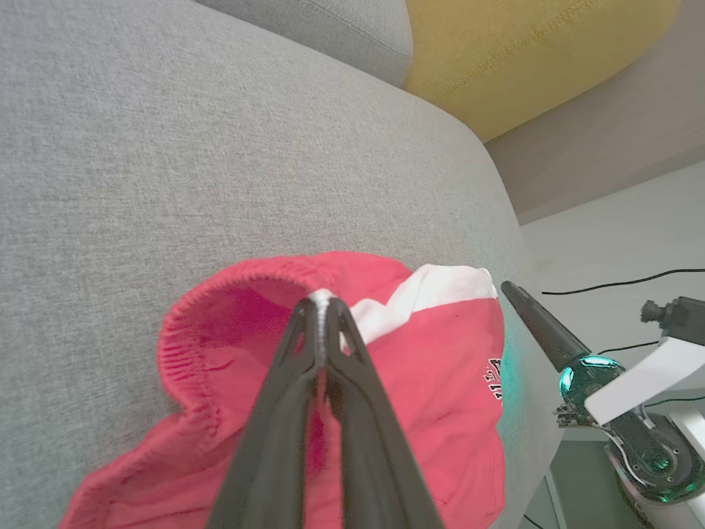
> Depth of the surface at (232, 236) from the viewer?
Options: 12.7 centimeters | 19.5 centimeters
19.5 centimeters
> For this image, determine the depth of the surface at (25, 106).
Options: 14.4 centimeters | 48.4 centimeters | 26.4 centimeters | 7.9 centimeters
14.4 centimeters
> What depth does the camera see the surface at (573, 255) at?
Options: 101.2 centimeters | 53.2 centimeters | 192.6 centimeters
101.2 centimeters
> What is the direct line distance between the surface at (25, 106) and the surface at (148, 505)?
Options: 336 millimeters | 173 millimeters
173 millimeters
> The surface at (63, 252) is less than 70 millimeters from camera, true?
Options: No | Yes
No
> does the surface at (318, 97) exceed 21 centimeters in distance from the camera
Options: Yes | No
Yes
